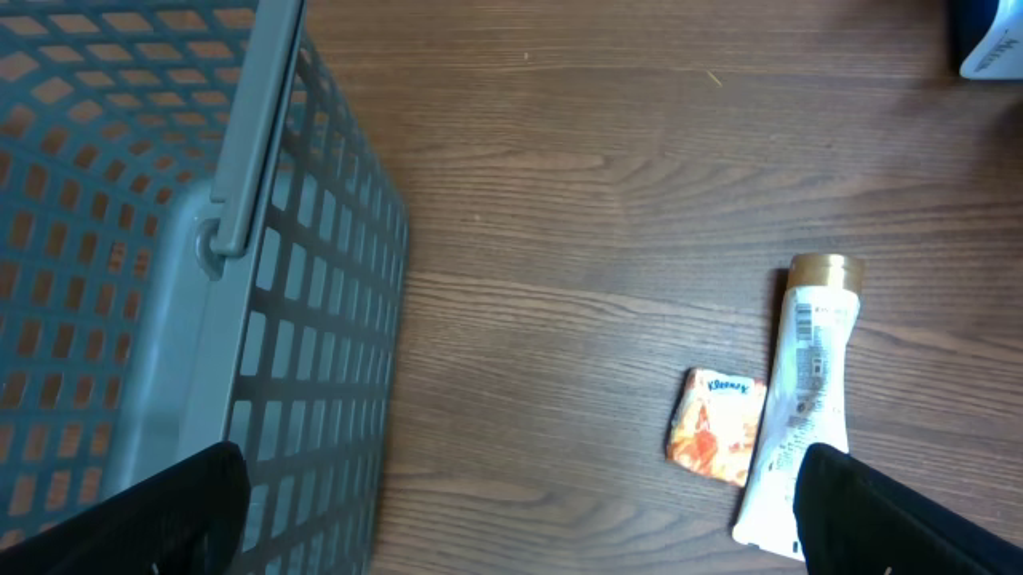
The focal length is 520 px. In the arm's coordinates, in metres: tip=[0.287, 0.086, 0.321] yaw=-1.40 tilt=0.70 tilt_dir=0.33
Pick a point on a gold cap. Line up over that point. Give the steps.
Gold cap: pixel (828, 270)
Where the gripper would land: (568, 428)
Offset right in the picture ≈ 0.183 m
Offset up in the picture ≈ 0.109 m
Picture right, in the arm's axes = (cos(yaw), sin(yaw)) = (cos(-1.40), sin(-1.40)) = (0.170, -0.985)
Picture up, in the arm's axes = (-sin(yaw), cos(yaw)) = (0.985, 0.170)
Move = offset right × picture right + offset up × picture up = 0.183 × (0.170, -0.985) + 0.109 × (0.985, 0.170) = (0.138, -0.162) m
Goal = tip + move = (0.287, 0.086) + (0.138, -0.162) = (0.425, -0.076) m
Distance to move = √(0.138² + (-0.162)²) = 0.213 m
Lined up to begin with (within 0.02 m)? 0.213 ≥ 0.02, so no
